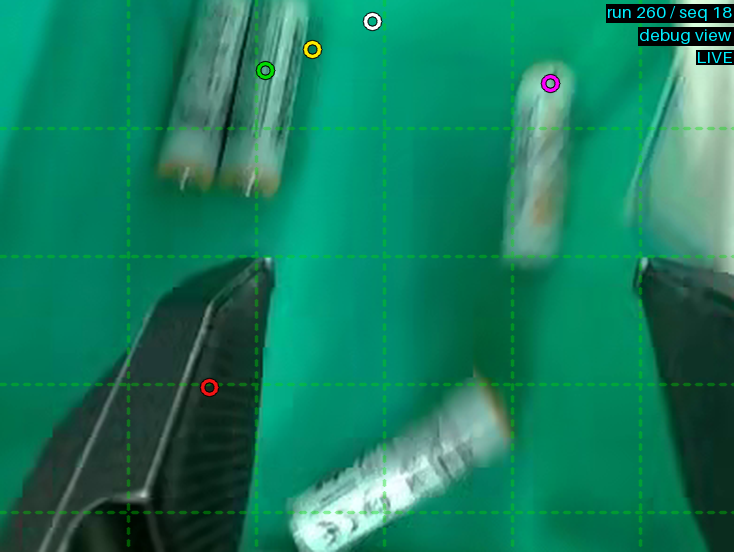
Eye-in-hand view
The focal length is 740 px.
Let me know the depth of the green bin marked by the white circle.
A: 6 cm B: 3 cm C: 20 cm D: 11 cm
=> C
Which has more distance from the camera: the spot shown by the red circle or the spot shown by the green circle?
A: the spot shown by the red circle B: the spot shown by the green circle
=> B
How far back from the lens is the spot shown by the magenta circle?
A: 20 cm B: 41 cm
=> A
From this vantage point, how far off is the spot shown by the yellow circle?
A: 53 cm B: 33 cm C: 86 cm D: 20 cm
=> D
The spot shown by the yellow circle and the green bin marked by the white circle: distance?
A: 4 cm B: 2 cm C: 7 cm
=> B
